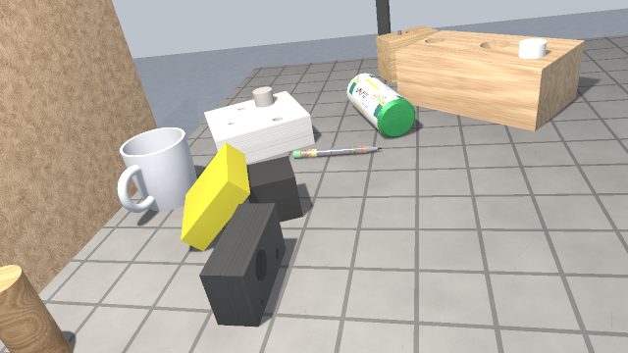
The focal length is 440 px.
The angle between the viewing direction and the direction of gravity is 60°.
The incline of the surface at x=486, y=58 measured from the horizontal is 2°.
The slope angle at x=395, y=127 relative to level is 90°.
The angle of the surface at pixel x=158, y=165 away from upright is 1°.
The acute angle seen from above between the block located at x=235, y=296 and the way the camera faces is 15°.
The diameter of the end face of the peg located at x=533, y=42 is 1.2 in.
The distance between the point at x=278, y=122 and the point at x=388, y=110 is 5.6 in.
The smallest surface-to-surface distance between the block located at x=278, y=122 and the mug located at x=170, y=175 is 1.5 in.
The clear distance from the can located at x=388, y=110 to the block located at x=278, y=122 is 3.0 in.
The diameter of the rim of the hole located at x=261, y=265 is 1.1 in.
